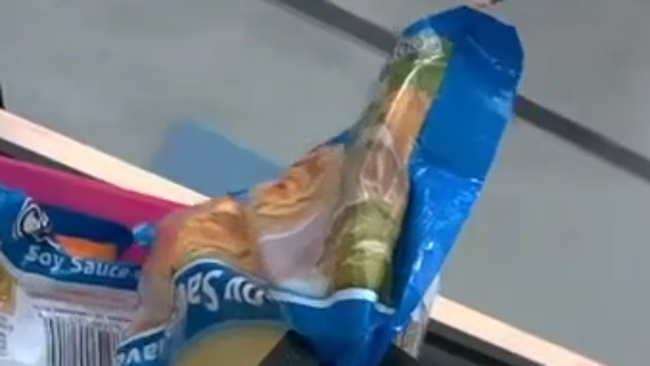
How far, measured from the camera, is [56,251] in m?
0.18

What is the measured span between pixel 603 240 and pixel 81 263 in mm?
1561

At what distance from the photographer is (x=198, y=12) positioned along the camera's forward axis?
1450 mm

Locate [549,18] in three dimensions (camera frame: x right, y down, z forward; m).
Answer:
(0.647, -0.474, 1.912)

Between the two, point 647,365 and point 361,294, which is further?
point 647,365

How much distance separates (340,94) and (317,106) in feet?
0.23

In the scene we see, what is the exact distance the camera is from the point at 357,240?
93 mm

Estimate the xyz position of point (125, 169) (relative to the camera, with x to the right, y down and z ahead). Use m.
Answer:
(-0.092, -0.006, 0.281)

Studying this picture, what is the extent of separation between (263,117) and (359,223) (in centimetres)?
128.8

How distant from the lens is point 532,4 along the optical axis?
1.91 metres

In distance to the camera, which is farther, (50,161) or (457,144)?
(50,161)

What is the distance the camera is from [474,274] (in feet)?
4.52

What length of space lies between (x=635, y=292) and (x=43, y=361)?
1584 millimetres

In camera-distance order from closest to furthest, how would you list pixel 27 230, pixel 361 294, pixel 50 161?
pixel 361 294
pixel 27 230
pixel 50 161

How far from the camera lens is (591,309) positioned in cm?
143.6

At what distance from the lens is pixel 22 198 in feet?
0.60

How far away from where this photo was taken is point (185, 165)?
4.087 ft
